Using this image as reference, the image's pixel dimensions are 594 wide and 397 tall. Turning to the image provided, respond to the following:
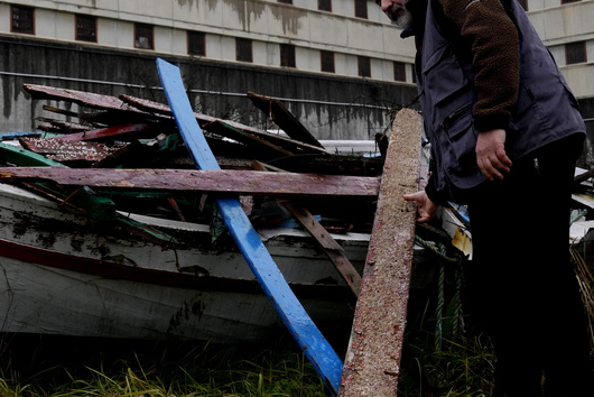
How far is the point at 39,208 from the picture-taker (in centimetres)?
374

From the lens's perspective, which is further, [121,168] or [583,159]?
[583,159]

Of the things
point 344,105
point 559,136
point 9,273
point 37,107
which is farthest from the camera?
point 344,105

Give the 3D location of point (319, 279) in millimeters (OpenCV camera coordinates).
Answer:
(144, 504, 4461)

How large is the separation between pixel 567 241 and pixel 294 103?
84.7 ft

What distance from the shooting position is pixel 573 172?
286 cm

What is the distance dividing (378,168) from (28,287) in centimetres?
236

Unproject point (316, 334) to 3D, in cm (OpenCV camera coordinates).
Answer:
(9, 63, 332)

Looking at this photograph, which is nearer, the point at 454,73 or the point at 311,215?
the point at 454,73

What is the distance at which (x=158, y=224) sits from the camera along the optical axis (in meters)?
4.01

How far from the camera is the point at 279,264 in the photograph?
4208 millimetres

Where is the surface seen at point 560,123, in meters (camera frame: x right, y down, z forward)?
(1.02, -0.29, 2.76)

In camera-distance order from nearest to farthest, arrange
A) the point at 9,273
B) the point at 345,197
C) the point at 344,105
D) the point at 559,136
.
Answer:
1. the point at 559,136
2. the point at 9,273
3. the point at 345,197
4. the point at 344,105

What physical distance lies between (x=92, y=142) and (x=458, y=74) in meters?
2.91

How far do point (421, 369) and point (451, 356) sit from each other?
32 cm

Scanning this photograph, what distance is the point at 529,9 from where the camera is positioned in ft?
106

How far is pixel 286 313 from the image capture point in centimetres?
339

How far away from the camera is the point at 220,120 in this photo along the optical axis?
5.08m

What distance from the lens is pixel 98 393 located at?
3555 mm

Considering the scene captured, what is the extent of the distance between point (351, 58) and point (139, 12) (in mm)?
9688

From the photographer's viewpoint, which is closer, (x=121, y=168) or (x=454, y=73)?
(x=454, y=73)

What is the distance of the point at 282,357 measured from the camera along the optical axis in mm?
4146

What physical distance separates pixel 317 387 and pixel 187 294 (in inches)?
40.6
